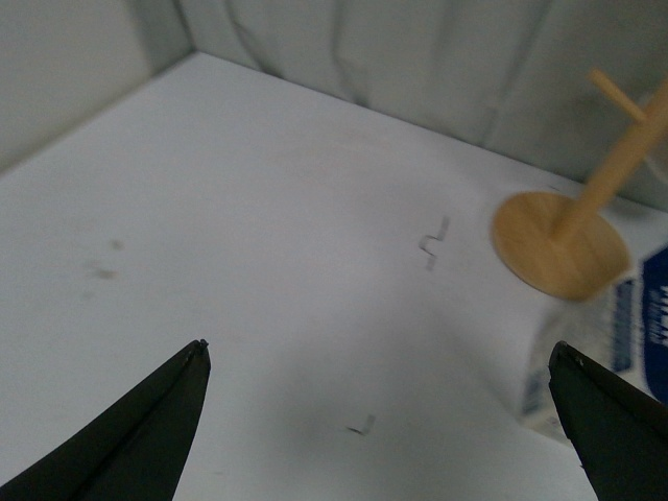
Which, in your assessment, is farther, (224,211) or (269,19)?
(269,19)

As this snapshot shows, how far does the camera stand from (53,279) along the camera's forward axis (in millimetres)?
337

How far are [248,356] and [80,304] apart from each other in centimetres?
14.2

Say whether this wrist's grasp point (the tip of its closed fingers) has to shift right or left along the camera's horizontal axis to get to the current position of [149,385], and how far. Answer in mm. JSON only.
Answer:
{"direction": "left", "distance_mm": 45}

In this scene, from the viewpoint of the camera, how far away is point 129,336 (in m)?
0.311

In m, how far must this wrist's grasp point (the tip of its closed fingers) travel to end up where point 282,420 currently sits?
0.203

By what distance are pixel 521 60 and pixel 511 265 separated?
187 millimetres

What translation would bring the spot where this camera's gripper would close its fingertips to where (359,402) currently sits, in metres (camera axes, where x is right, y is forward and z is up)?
(0.009, 0.190, -0.080)

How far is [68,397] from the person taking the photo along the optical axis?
28.1 centimetres

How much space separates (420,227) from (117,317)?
273 mm

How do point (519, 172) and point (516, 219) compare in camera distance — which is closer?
point (516, 219)

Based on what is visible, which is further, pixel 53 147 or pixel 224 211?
pixel 53 147

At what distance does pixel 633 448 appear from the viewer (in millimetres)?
75

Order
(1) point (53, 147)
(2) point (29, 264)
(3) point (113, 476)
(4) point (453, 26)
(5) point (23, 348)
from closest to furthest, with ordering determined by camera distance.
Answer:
(3) point (113, 476)
(5) point (23, 348)
(2) point (29, 264)
(4) point (453, 26)
(1) point (53, 147)

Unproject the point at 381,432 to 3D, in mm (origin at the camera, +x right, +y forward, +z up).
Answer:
(32, 279, -118)

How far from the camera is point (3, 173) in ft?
1.340

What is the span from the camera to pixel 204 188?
41.4cm

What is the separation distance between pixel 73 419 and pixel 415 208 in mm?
331

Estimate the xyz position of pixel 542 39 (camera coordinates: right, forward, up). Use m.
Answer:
(0.175, 0.347, 0.183)

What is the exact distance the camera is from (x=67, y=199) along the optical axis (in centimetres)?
39.3

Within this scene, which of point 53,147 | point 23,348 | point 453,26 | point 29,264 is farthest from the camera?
point 53,147

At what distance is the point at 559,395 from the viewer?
0.095 meters

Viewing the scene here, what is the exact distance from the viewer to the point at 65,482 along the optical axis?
0.197 ft

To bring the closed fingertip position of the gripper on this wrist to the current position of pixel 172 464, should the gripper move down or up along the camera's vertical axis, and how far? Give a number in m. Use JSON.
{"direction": "down", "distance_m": 0.021}

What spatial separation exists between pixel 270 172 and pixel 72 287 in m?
0.209

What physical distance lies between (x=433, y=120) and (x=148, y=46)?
35.1 cm

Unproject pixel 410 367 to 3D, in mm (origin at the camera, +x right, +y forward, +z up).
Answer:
(57, 311, -83)
